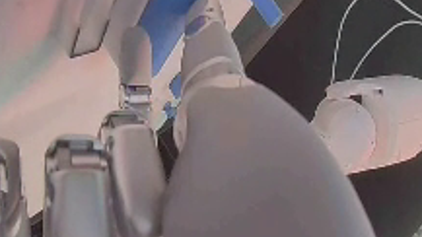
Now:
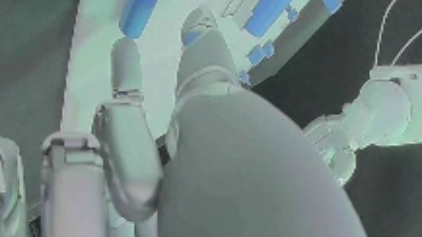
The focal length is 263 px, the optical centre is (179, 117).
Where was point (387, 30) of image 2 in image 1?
[345, 37]
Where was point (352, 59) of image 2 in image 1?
[307, 71]
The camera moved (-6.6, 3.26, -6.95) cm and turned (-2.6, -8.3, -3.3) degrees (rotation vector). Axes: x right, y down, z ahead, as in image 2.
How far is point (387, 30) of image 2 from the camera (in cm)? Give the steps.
Match in image 1: (345, 37)
Lens distortion: too large to triangulate
Depth: about 59.3 cm
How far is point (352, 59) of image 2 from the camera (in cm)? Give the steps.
Match in image 1: (307, 71)
Lens distortion: too large to triangulate
Depth: about 68.2 cm
